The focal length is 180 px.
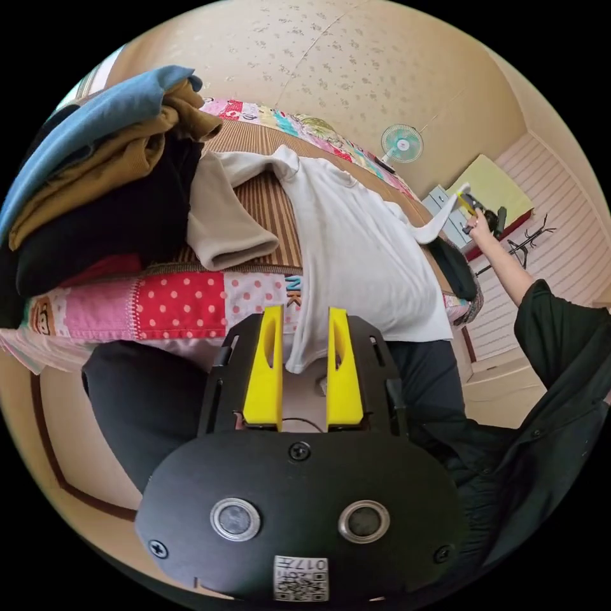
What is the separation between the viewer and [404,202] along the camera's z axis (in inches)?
33.21

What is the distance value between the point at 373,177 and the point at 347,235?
785 millimetres

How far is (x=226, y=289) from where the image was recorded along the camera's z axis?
0.666 feet

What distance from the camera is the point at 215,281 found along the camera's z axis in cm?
19.8

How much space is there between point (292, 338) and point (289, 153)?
48.9cm

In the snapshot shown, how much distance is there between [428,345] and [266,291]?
458 mm

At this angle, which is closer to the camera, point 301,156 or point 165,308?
point 165,308

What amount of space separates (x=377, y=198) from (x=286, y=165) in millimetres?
406

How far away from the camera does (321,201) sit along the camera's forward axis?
1.197 feet

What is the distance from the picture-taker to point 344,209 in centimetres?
40.2

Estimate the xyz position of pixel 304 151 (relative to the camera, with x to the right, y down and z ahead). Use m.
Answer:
(-0.011, -0.637, 0.546)

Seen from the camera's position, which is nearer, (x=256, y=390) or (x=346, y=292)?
(x=256, y=390)

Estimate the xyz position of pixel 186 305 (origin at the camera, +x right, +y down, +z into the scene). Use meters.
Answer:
(-0.138, -0.007, 0.178)

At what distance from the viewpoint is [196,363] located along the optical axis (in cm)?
24.9

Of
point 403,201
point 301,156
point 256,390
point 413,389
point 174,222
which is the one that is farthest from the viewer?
point 403,201

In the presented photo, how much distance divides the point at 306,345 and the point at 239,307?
4.14 inches

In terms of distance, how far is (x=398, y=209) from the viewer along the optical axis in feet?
1.799

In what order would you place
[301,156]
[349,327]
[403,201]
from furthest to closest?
[403,201] > [301,156] > [349,327]

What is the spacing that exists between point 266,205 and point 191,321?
23.7 centimetres

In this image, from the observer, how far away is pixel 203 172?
0.215m

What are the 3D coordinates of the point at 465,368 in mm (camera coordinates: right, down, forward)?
(2024, 731, 1699)

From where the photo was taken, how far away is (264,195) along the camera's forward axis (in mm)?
300
